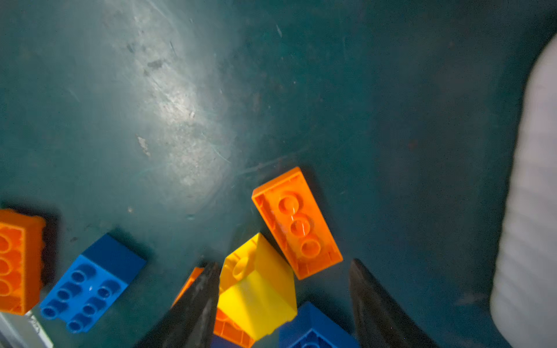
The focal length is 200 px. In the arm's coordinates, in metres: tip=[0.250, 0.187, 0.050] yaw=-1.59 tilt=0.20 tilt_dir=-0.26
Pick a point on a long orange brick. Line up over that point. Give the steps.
Long orange brick: at (296, 222)
Spot straight below the gripper: (275, 240)
Gap right in the picture ≈ 0.013 m
Gap up in the picture ≈ 0.007 m
Picture right, in the arm's axes = (cos(yaw), sin(yaw)) = (cos(-1.59), sin(-1.59)) = (-0.019, -1.000)
Picture up, in the arm's axes = (-sin(yaw), cos(yaw)) = (1.000, -0.019)
Move = gap right × picture right + gap up × picture up = 0.013 × (-0.019, -1.000) + 0.007 × (1.000, -0.019) = (0.007, -0.013) m
New position = tip + move = (0.250, 0.187) + (0.007, -0.013) = (0.257, 0.174) m
Distance to move = √(0.007² + (-0.013)²) = 0.015 m
Lined up to begin with (within 0.02 m)? 0.015 < 0.02, so yes
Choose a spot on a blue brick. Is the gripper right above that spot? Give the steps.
Blue brick: at (314, 328)
Spot straight below the gripper: (275, 240)
Gap right in the picture ≈ 0.025 m
Gap up in the picture ≈ -0.065 m
Picture right, in the arm's axes = (cos(yaw), sin(yaw)) = (cos(-1.59), sin(-1.59)) = (-0.019, -1.000)
Picture up, in the arm's axes = (-sin(yaw), cos(yaw)) = (1.000, -0.019)
Move = gap right × picture right + gap up × picture up = 0.025 × (-0.019, -1.000) + (-0.065) × (1.000, -0.019) = (-0.065, -0.024) m
New position = tip + move = (0.250, 0.187) + (-0.065, -0.024) = (0.185, 0.163) m
Distance to move = √((-0.065)² + (-0.024)²) = 0.069 m
Lined up (within 0.02 m)? 0.069 ≥ 0.02, so no
